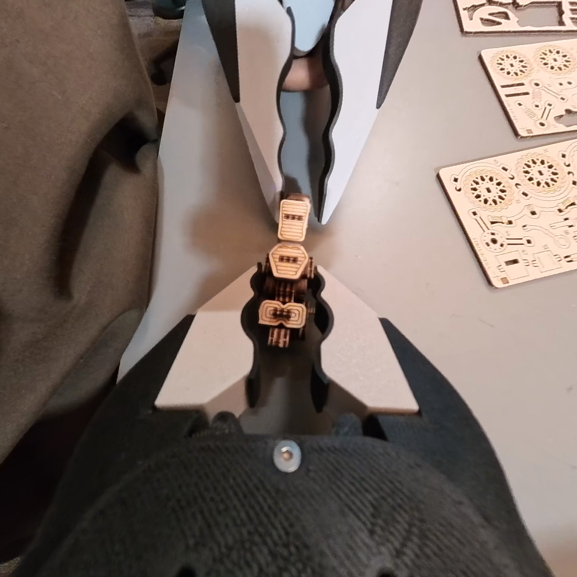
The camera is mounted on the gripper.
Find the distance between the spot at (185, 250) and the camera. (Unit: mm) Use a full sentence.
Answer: The z-distance from the camera to the spot at (185, 250) is 162 mm.
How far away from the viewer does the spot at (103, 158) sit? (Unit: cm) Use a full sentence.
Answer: In camera coordinates, the spot at (103, 158) has a depth of 13.7 cm.
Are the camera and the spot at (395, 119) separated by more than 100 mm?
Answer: Yes.
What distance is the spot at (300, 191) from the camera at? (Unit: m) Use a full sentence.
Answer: The distance from the camera to the spot at (300, 191) is 0.173 m.
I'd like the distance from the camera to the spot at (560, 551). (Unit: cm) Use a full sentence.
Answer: Seen from the camera, the spot at (560, 551) lies at a depth of 11.7 cm.
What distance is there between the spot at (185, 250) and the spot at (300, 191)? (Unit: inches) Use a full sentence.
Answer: Taking depth into account, the spot at (185, 250) and the spot at (300, 191) are 3.5 in apart.
